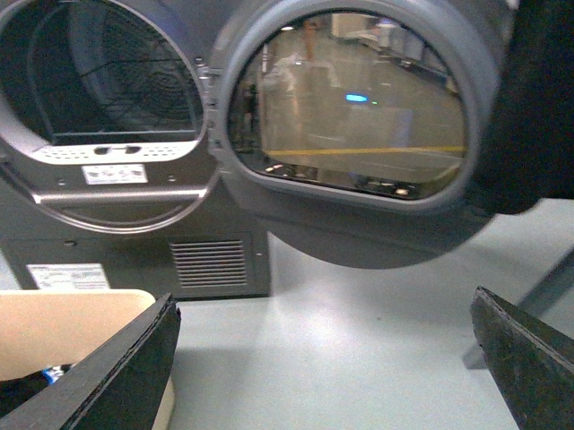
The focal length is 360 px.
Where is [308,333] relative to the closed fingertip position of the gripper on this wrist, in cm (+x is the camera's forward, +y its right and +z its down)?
(71.7, 4.2, 24.0)

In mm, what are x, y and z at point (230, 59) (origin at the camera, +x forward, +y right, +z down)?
(498, -80, -224)

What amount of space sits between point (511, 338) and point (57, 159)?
0.810 meters

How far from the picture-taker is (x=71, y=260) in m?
0.799

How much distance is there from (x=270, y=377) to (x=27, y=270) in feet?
1.968

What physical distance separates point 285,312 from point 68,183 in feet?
1.814

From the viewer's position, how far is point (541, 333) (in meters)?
0.078

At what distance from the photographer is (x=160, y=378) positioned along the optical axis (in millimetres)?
89

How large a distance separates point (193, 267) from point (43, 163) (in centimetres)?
36.7

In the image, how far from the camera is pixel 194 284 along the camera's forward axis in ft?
2.822

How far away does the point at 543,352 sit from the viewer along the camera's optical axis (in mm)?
73

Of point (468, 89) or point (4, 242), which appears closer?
point (468, 89)

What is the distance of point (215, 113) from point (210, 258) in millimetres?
386

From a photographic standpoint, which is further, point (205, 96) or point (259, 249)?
point (259, 249)

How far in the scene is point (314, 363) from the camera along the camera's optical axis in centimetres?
75.3

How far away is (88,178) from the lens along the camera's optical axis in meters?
0.712

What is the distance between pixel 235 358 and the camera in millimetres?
764

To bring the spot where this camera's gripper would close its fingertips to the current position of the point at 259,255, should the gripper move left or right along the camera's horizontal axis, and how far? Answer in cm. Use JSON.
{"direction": "left", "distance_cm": 7.2}

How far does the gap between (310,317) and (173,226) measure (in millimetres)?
383

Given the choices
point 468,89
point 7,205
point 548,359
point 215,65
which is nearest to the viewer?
point 548,359

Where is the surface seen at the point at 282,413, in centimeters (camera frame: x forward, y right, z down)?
(65.8, -0.8, 36.1)

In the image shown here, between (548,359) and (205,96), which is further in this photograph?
(205,96)

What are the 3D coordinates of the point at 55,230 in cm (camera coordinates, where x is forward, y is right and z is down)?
(75.6, -49.6, 2.4)

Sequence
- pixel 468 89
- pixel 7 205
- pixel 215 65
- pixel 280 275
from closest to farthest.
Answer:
1. pixel 468 89
2. pixel 215 65
3. pixel 7 205
4. pixel 280 275

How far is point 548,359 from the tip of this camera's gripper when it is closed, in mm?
54

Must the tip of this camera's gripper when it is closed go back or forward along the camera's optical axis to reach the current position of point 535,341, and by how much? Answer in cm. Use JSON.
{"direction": "back", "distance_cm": 2.5}

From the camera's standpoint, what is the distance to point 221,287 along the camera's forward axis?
86.9cm
